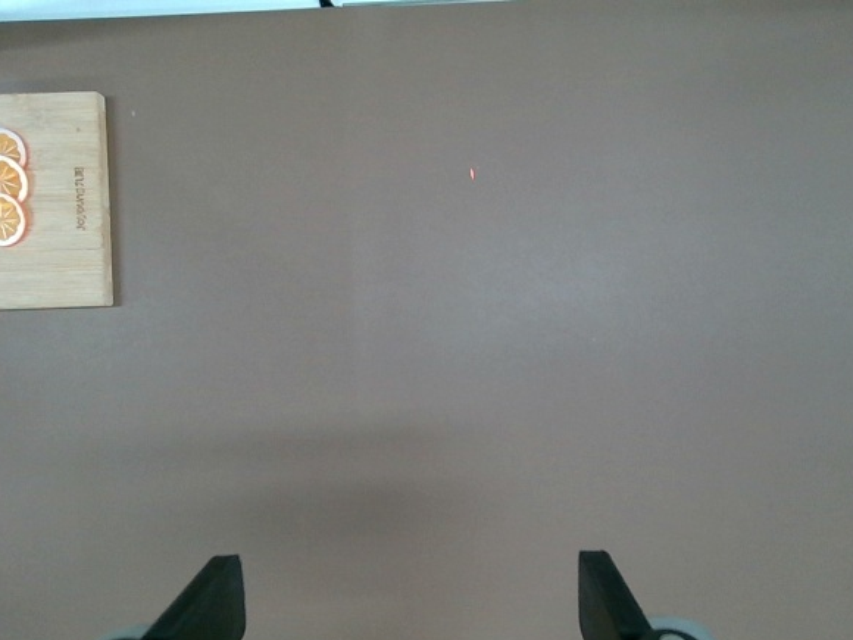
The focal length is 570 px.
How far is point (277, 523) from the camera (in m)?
0.647
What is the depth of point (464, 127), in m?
0.631
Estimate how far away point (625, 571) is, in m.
0.638
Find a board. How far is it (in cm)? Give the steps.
Pixel: (63, 250)
Edges: (39, 93), (45, 307)
Size in pixels = sqrt((45 - 39)^2 + (307 - 93)^2) = 214 px
True size ≈ 23.8 cm
Distance from the camera = focal length * true size / size in pixels = 570 * 23.8 / 214 = 63.4 cm
